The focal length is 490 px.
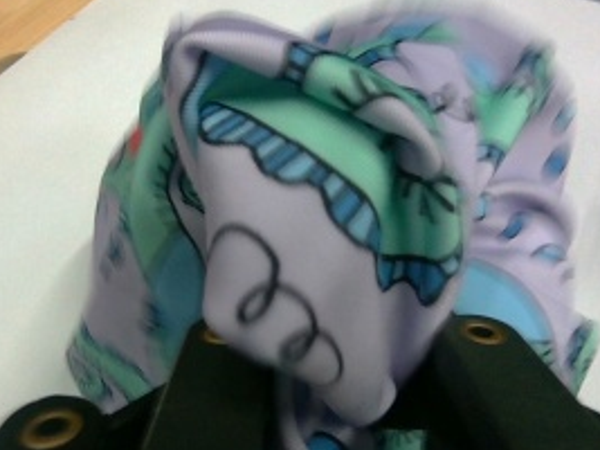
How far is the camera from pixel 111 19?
32.8 centimetres

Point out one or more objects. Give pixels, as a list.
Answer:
- fuzzy cloth (331,230)

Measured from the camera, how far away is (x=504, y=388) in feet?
0.211

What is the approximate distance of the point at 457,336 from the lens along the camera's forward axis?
0.075m

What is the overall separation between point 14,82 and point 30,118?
0.113 feet

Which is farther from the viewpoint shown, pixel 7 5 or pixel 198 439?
pixel 7 5

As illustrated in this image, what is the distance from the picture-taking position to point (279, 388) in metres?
0.070

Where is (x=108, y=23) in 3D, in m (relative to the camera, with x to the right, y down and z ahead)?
(-0.128, -0.135, 0.326)

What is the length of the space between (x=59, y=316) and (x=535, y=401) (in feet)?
0.687

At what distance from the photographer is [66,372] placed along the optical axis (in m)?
0.204

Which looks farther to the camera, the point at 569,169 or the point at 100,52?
the point at 100,52

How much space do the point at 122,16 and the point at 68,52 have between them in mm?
46

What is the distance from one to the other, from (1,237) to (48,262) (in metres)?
0.030

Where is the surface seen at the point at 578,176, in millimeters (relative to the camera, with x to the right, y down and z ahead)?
(153, -26, 275)

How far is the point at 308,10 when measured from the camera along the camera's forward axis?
34.1 centimetres

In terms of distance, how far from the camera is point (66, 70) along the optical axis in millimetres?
301

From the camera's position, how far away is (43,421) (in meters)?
0.061

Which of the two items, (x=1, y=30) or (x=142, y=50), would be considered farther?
(x=1, y=30)
